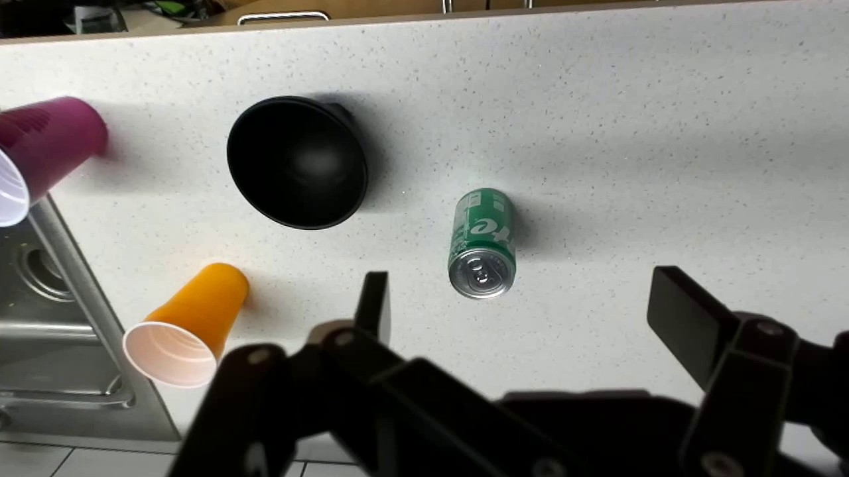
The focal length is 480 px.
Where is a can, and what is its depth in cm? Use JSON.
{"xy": [481, 254], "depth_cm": 38.7}
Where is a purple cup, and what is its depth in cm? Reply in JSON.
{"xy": [51, 130], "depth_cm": 41.8}
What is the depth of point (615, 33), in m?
0.384
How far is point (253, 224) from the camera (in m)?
0.523
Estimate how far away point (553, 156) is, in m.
0.444
